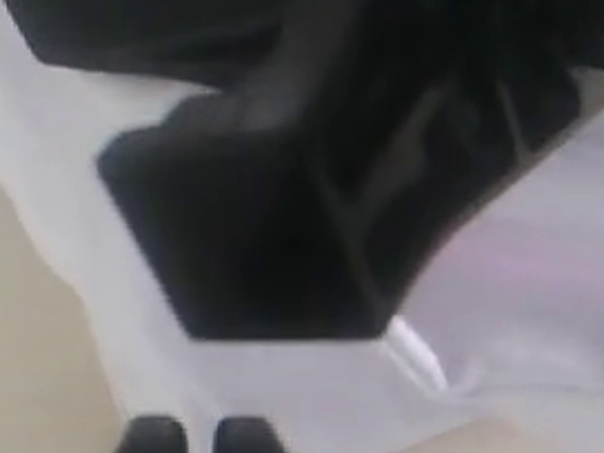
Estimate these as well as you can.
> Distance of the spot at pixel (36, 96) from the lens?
The depth of the spot at pixel (36, 96) is 27.6 cm.
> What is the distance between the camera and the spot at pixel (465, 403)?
The range from the camera to the spot at pixel (465, 403) is 28.3 cm.
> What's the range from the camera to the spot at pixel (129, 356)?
By my estimate, the spot at pixel (129, 356) is 27.9 cm from the camera.
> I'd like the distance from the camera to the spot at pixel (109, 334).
Looking through the camera, the spot at pixel (109, 334) is about 27.9 cm away.
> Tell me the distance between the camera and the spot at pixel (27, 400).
The estimated depth of the spot at pixel (27, 400) from the camera is 27.6 cm.
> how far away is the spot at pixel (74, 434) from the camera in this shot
From the viewpoint of this photo, the spot at pixel (74, 434) is 27.7 cm away.
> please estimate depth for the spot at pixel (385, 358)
By my estimate, the spot at pixel (385, 358) is 27.6 cm from the camera.
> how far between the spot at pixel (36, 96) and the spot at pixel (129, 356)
The vector from the spot at pixel (36, 96) to the spot at pixel (129, 356) has a length of 7.1 cm.
